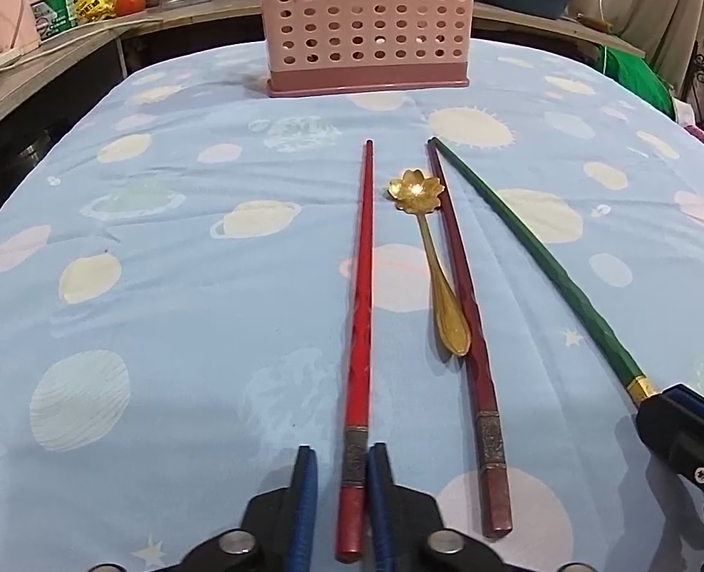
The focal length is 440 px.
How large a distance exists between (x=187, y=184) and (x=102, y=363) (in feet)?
0.430

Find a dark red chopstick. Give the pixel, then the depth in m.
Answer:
[482, 377], 0.142 m

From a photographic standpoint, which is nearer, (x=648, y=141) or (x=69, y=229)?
(x=69, y=229)

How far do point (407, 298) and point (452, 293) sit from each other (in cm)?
1.9

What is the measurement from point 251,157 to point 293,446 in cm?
19.6

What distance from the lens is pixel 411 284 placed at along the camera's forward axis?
0.593 feet

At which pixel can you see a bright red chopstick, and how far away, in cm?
(362, 310), 16.6 cm

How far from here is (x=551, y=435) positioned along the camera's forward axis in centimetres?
12.9

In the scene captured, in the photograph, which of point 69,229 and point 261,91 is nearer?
point 69,229

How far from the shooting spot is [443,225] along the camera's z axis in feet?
0.695

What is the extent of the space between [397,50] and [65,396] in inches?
13.91

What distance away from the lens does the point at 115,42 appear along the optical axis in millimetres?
628

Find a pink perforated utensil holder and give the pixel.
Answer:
(365, 18)

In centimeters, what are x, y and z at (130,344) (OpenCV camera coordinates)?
(-8.8, 2.1, 15.8)

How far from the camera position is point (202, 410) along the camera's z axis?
13.7cm

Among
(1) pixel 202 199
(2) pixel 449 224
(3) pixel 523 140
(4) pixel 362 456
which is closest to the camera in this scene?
(4) pixel 362 456

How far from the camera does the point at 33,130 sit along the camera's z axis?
0.520m

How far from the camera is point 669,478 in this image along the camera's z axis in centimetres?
11.3

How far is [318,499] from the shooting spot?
11.6 centimetres

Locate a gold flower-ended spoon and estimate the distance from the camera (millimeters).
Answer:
(430, 253), 195 millimeters

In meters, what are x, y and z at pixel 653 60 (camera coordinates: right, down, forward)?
(1.058, -0.843, 1.130)
